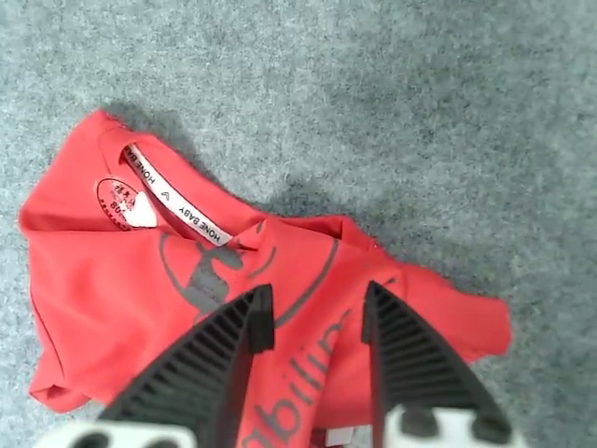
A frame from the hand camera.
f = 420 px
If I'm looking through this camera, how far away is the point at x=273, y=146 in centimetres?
21.3 centimetres
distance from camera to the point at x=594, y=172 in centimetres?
20.4 centimetres
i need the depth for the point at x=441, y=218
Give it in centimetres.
21.3 centimetres
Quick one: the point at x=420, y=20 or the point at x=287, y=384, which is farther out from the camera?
the point at x=420, y=20
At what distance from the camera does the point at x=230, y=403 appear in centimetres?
9.4 centimetres
